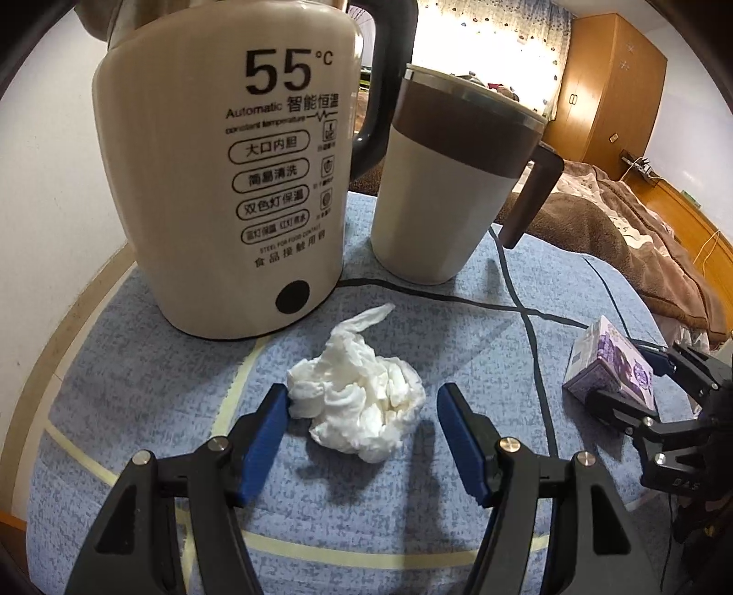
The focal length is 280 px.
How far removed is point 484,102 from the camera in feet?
0.306

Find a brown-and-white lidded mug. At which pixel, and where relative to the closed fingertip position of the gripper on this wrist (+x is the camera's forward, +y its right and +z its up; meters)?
(454, 183), offset (-0.003, 0.047, 0.102)

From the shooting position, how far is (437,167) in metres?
0.124

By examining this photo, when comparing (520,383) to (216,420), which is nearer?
(216,420)

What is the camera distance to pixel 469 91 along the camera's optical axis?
0.091m

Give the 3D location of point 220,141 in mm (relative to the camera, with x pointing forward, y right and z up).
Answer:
(71, -46, 57)

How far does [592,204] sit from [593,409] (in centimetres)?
50.7

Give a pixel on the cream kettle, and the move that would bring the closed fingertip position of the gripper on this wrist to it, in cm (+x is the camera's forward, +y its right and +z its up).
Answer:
(225, 174), offset (-5.0, -4.7, 8.3)

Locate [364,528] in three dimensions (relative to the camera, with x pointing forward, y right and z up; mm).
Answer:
(88, 1, -84)

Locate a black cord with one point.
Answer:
(527,330)

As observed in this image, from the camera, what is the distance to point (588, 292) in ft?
0.723

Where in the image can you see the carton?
(609, 371)

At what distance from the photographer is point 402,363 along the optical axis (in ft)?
0.390

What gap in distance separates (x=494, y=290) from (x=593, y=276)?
7.00 inches

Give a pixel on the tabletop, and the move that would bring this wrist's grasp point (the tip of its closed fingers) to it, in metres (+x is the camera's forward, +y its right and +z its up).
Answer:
[138, 366], offset (-0.015, -0.122, 0.007)

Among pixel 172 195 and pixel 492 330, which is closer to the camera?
pixel 172 195

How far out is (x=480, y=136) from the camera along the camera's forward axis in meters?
0.106

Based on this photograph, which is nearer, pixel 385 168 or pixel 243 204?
pixel 243 204

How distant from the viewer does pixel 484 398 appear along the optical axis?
135mm

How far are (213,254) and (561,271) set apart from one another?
29.2cm

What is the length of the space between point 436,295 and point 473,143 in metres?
0.101

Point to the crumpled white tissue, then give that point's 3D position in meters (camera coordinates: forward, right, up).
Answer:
[355, 398], at (0.098, -0.002, -0.030)

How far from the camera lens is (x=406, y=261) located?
0.584ft
